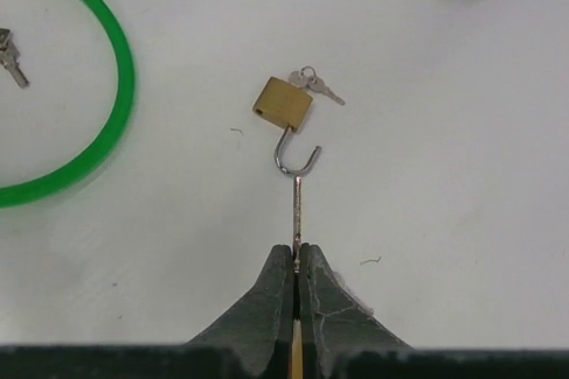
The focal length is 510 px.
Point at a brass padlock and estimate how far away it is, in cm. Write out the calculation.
Pixel: (283, 102)
Edge pixels: (262, 92), (306, 117)
Size in the image = √((306 − 262)² + (117 − 92)²) = 51 px
Actual size ≈ 3.7 cm
Distance = focal length × actual size / size in the image = 510 × 3.7 / 51 = 37.0 cm
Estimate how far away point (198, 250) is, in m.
0.334
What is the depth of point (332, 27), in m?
0.429
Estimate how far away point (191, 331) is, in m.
0.314
